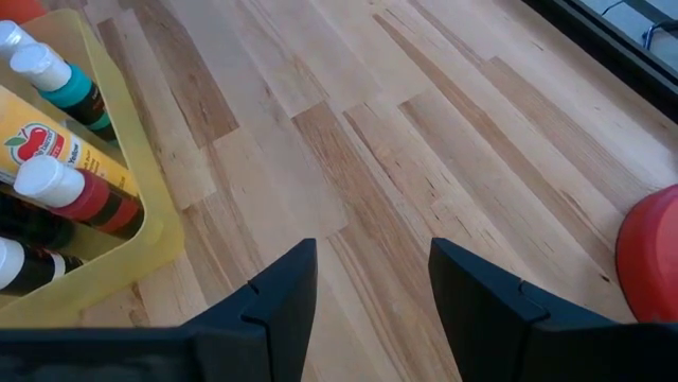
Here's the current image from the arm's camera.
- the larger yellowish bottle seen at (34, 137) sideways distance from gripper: left by 0.202 meters
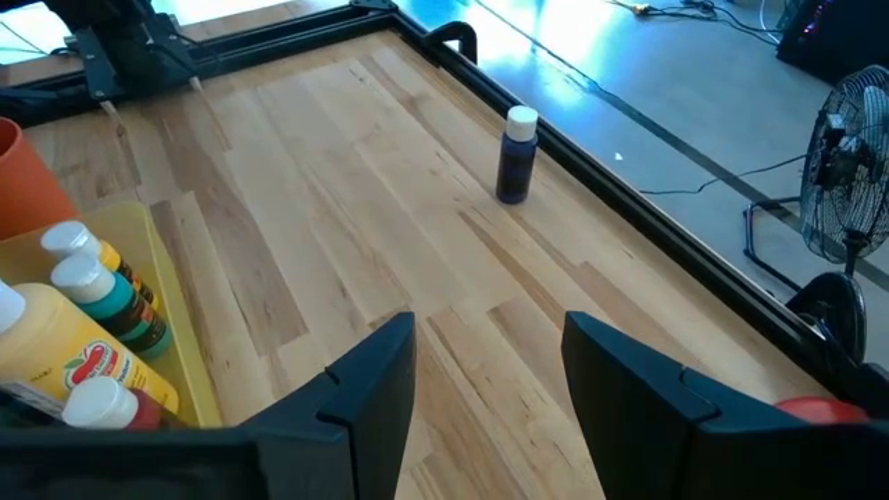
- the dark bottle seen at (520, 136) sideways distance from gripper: right by 0.049 meters
